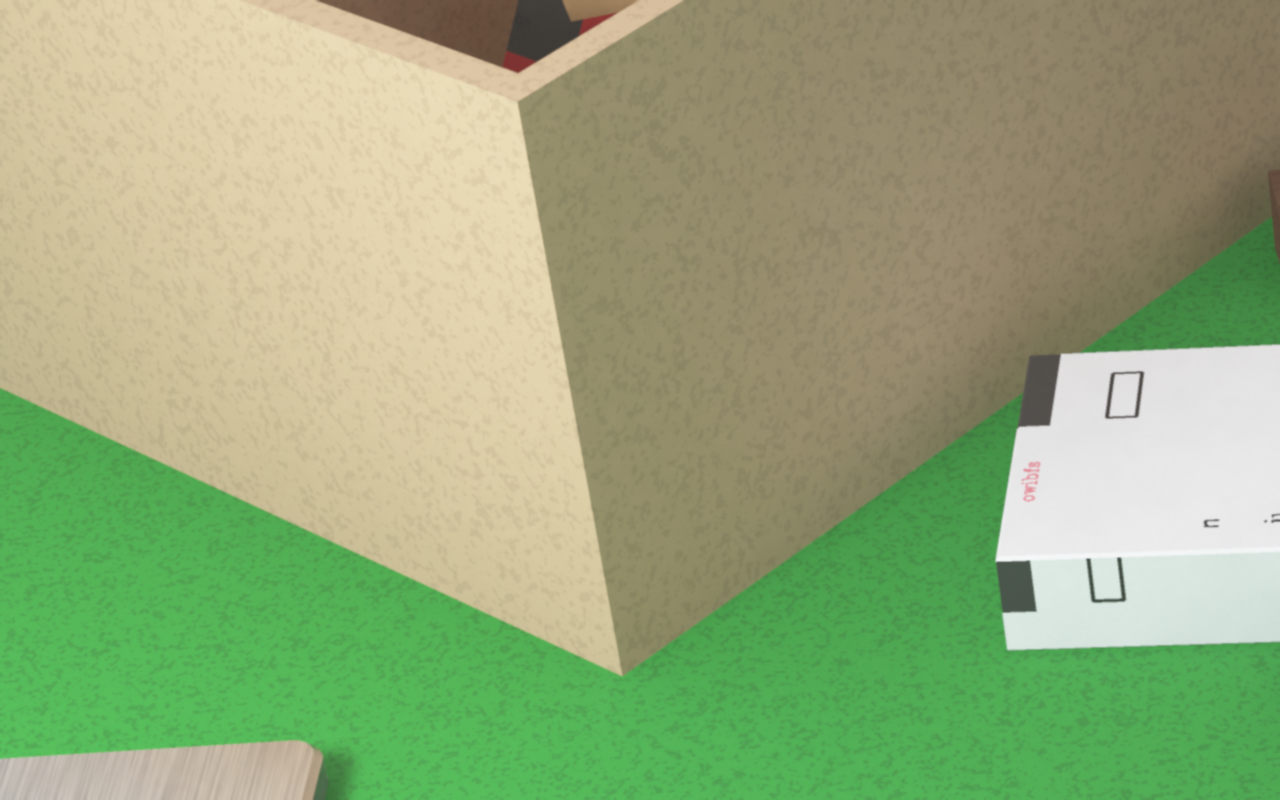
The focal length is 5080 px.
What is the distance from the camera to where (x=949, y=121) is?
4.373 ft

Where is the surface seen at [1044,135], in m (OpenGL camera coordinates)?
(0.109, 0.071, -1.363)

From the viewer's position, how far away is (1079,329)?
4.592 feet

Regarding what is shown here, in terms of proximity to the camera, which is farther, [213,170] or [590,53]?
[213,170]

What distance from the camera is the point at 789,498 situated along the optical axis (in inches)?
52.42

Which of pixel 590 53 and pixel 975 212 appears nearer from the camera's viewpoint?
pixel 590 53

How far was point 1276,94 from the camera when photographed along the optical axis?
4.701 ft

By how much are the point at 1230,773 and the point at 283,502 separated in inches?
11.51

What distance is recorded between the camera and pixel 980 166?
4.421 feet

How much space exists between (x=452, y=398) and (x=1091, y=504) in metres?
0.165

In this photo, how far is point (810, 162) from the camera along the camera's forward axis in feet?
4.258

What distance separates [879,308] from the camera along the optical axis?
1.335m

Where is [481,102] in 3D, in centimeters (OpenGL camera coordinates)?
(-3.8, 7.2, -122.6)

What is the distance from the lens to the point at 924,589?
4.322ft

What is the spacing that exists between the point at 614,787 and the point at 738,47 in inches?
7.35

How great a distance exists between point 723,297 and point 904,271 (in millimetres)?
69

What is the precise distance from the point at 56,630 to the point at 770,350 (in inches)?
8.29

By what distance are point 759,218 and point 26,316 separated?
255 mm

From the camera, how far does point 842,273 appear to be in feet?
4.330

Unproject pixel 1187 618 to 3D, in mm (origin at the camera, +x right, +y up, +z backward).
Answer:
(137, -55, -1274)
